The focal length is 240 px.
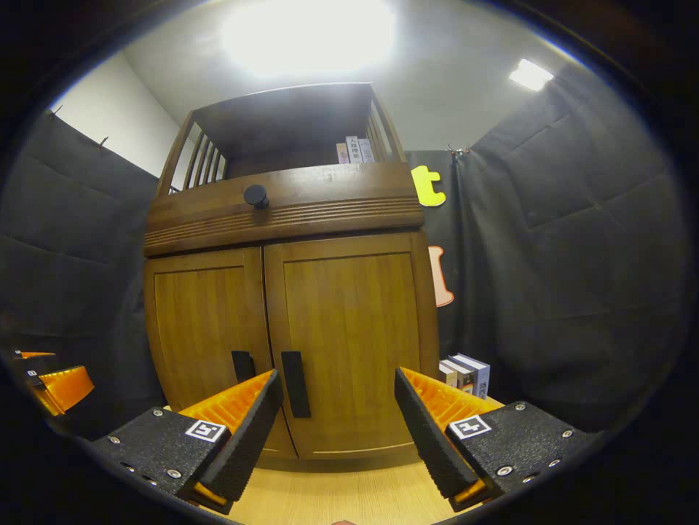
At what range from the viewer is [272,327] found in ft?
1.09

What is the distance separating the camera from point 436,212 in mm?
1124

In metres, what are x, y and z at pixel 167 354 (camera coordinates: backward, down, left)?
(-0.305, 0.194, 0.339)

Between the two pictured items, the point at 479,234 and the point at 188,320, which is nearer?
the point at 188,320

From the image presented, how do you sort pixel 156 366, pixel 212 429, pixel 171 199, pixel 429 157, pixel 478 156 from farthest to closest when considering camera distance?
pixel 429 157, pixel 478 156, pixel 171 199, pixel 156 366, pixel 212 429

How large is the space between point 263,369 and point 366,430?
22.5cm

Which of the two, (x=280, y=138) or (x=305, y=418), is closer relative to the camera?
(x=305, y=418)

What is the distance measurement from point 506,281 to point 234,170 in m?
1.14

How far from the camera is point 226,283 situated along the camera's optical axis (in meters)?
0.34

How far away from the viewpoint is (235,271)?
0.34m

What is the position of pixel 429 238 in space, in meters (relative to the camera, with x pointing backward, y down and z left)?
(-1.104, -0.138, -0.395)

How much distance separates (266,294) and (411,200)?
0.30m

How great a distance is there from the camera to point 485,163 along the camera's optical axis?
90.8 cm

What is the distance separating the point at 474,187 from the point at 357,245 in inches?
38.59

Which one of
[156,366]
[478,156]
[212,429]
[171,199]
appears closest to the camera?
[212,429]

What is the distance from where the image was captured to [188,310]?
327mm

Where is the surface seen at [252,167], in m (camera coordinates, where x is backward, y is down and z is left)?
(-0.719, -0.388, 0.341)

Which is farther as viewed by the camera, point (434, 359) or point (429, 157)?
point (429, 157)

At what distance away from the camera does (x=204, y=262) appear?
34.2 cm

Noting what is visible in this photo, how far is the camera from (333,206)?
1.231 feet

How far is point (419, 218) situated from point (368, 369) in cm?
29.1

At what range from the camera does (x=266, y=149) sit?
722 millimetres

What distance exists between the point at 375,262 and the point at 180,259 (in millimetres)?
342
